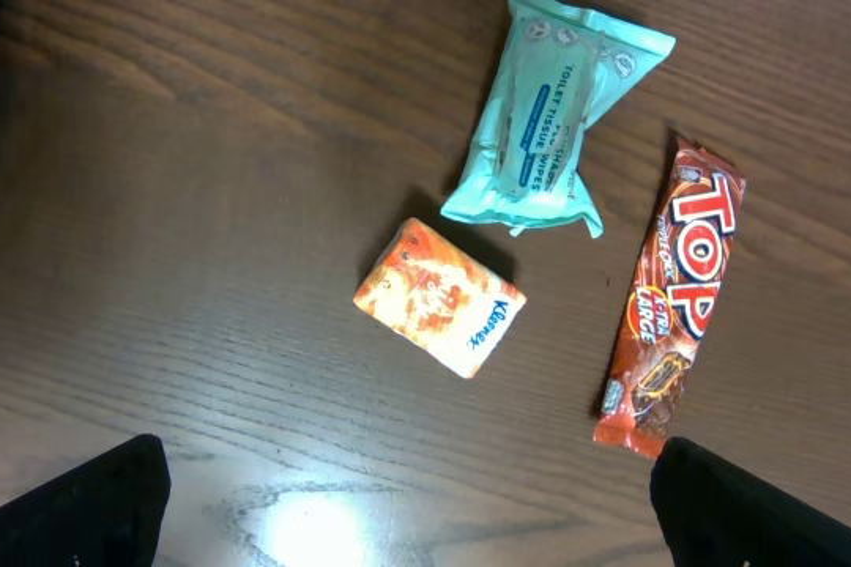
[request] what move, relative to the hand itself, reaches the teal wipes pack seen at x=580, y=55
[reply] right: 8.2cm, then up: 6.3cm, then forward: 19.2cm
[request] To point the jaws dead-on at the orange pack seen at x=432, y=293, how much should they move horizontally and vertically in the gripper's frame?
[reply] right: 1.3cm, then down: 4.5cm
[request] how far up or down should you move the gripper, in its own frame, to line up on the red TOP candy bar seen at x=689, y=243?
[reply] down: 3.2cm
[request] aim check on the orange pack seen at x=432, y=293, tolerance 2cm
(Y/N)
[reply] N
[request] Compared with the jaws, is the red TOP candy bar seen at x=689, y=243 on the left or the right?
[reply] right
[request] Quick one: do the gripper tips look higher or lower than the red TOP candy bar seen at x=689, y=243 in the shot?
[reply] lower
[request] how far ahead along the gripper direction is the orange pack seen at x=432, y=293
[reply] 15.7cm
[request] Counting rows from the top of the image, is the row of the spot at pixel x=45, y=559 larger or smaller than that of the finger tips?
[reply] larger
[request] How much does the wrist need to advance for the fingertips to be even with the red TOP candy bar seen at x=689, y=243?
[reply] 19.4cm
